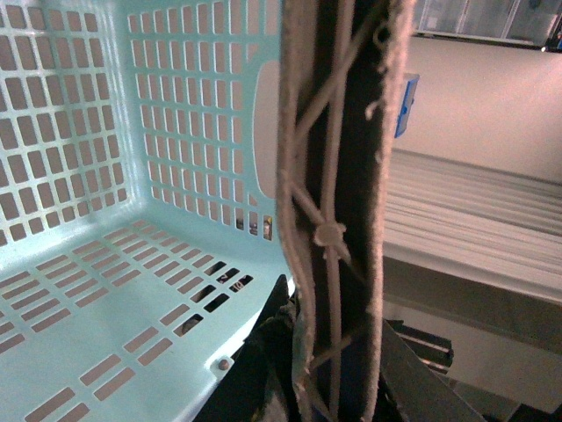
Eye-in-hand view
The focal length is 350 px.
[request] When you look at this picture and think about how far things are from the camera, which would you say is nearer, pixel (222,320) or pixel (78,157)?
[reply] Pixel (222,320) is closest.
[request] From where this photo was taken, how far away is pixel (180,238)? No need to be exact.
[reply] Maybe 333 mm.
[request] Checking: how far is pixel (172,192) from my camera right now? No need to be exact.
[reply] Close to 346 mm.
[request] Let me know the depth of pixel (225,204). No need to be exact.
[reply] Pixel (225,204) sits about 313 mm away.
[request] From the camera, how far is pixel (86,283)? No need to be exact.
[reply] About 284 mm.
